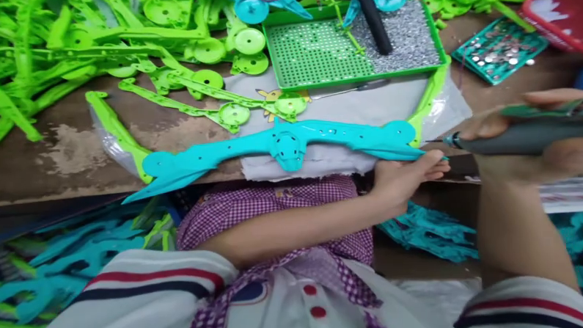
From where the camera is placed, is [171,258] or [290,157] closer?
[171,258]

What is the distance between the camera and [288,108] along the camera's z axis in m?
0.329

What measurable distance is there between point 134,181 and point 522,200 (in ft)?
1.507

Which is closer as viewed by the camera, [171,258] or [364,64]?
[171,258]

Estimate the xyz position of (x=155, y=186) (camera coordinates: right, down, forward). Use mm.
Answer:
(-182, 38, 328)

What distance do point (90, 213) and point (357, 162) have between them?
0.974 m

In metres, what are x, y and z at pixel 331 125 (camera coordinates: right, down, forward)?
(0.056, -0.073, 0.318)

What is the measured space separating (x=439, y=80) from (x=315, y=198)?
337mm

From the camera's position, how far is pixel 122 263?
0.257 m

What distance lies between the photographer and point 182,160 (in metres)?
0.323

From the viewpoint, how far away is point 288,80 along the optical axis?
0.320 metres

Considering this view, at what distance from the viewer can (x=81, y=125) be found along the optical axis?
1.143ft

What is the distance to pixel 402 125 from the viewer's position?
31.1 cm

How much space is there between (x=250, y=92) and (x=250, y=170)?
0.510 feet

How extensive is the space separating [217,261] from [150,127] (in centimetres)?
25.5

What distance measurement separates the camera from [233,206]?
1.381 feet

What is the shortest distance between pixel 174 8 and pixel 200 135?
0.737ft

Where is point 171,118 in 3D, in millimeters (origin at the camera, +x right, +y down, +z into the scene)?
(-182, -92, 343)

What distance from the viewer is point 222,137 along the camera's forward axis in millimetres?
344

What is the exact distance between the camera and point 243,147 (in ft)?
1.047
